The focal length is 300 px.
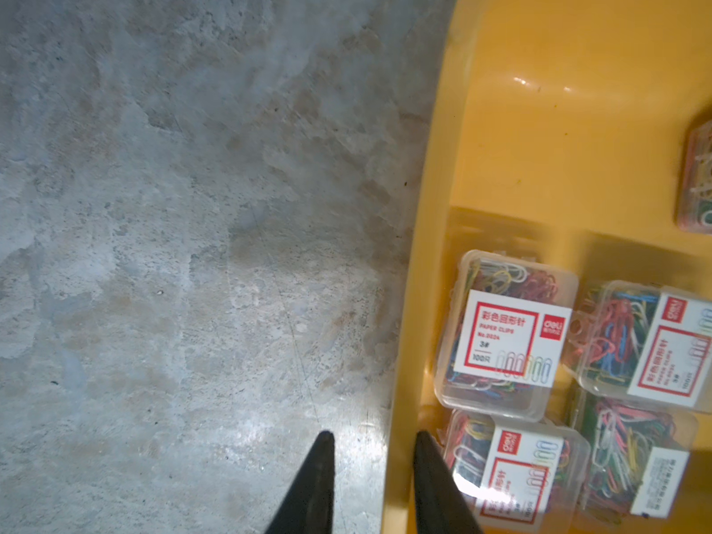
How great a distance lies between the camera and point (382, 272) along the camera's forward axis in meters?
0.152

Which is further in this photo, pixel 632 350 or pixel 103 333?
pixel 103 333

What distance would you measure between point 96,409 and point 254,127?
153 mm

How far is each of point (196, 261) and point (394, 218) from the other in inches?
3.87

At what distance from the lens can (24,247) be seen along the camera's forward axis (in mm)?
148

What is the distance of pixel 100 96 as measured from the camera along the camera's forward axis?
142mm

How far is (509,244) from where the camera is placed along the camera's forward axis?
5.72 inches

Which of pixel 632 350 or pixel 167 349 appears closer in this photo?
pixel 632 350

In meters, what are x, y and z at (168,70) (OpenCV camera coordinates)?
(-0.084, -0.083, 0.141)

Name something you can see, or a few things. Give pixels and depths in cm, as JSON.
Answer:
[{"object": "paper clip box", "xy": [514, 481], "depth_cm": 13.4}]

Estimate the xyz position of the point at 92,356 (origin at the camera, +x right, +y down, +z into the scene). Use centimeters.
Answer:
(-12.9, 4.1, 15.4)

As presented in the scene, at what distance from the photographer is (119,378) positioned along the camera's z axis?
6.12 inches

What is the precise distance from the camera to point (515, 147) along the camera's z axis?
0.459ft

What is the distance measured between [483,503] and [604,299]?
0.344ft

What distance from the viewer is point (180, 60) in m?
0.141

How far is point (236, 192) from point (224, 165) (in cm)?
1.2

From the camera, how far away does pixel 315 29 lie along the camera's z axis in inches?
5.53
